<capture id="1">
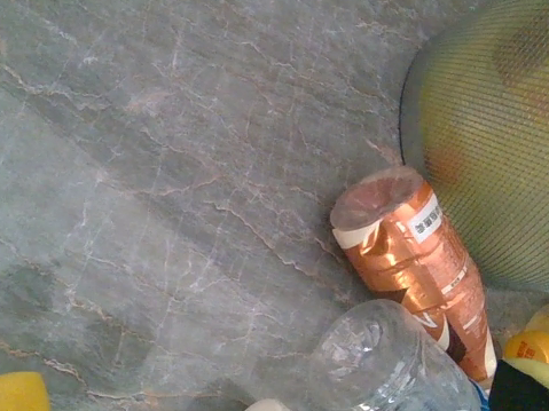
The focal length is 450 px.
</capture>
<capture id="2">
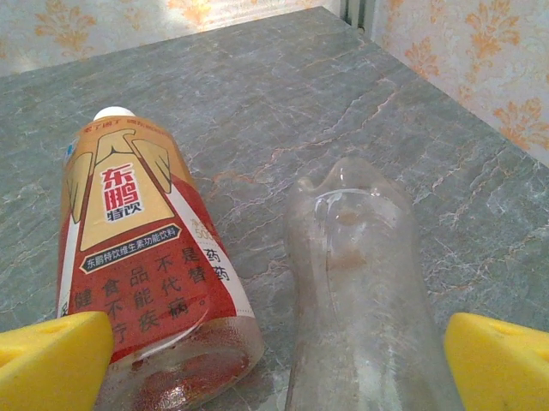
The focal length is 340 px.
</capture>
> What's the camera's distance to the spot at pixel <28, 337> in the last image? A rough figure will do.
The camera is 3 in from the spot at pixel <28, 337> in the last image.
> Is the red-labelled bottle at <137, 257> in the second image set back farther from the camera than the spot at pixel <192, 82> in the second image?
no
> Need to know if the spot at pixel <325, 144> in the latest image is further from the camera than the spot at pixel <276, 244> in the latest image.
yes
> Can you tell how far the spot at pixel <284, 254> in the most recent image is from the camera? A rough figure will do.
About 8 in.
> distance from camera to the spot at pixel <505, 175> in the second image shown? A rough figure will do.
About 9 in.
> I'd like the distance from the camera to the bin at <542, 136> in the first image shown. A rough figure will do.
10 in, roughly.
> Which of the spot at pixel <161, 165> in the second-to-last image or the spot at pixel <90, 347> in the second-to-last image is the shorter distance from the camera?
It looks like the spot at pixel <90, 347> in the second-to-last image is nearer.
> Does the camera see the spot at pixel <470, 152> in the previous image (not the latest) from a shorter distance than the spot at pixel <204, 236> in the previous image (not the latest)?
no
